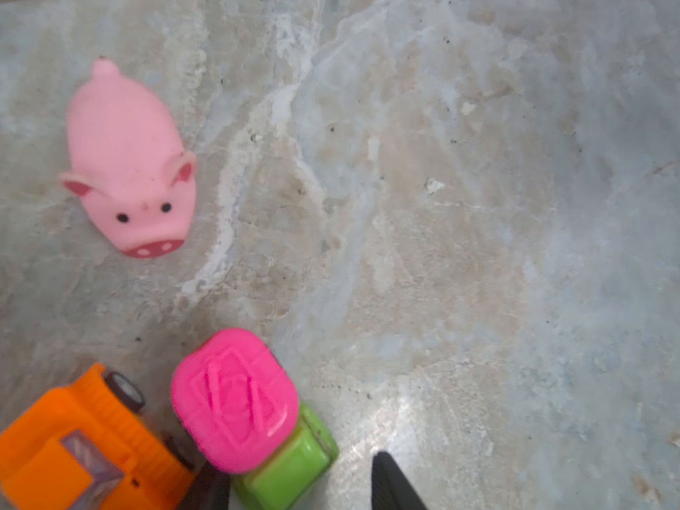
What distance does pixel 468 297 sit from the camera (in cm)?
14.6

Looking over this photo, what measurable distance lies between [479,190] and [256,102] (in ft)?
0.33

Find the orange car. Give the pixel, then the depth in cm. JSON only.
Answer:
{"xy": [81, 454], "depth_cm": 6.5}

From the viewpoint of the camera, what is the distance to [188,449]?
0.322 ft

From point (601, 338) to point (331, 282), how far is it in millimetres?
126

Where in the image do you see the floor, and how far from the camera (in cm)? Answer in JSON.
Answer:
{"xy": [511, 223], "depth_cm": 16.3}

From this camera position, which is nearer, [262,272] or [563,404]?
[262,272]

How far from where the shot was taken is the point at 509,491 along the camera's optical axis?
0.439ft

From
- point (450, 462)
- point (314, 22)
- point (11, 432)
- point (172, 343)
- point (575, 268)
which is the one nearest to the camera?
point (11, 432)

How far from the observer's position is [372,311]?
5.11 inches

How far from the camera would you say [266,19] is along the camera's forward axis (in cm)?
14.2

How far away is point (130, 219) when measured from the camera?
0.287 ft

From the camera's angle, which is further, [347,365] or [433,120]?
[433,120]

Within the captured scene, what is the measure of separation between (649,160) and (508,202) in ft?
0.33

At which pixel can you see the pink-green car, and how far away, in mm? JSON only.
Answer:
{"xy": [242, 410], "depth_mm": 76}

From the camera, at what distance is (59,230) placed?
0.10m

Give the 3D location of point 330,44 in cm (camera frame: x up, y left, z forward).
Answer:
(8.2, 0.5, 15.0)

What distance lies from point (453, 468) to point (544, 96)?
6.60 inches

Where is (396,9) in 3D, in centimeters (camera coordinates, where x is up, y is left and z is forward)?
(10.4, -2.4, 16.7)

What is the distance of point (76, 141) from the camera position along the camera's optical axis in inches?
3.37
